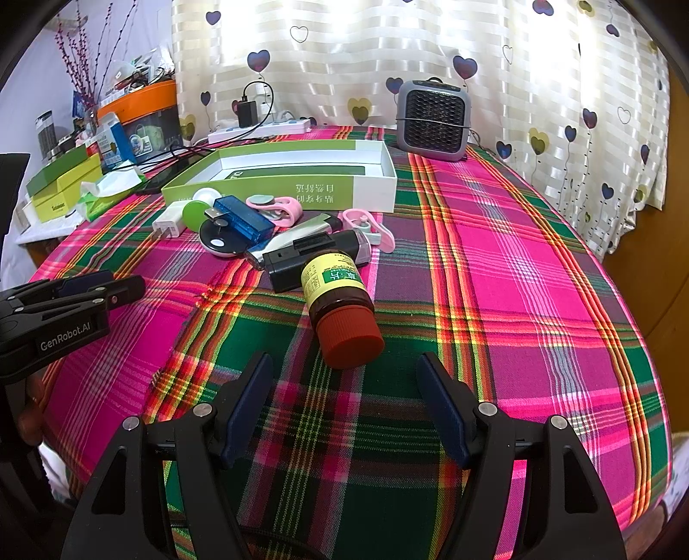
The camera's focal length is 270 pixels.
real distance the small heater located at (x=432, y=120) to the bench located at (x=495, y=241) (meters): 0.245
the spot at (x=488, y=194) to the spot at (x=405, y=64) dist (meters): 0.434
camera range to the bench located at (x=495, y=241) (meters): 0.206
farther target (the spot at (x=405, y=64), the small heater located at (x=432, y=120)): spot at (x=405, y=64)
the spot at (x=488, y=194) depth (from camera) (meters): 0.283
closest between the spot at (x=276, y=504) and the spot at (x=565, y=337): spot at (x=276, y=504)
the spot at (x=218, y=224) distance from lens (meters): 0.175
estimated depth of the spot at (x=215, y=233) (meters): 0.176
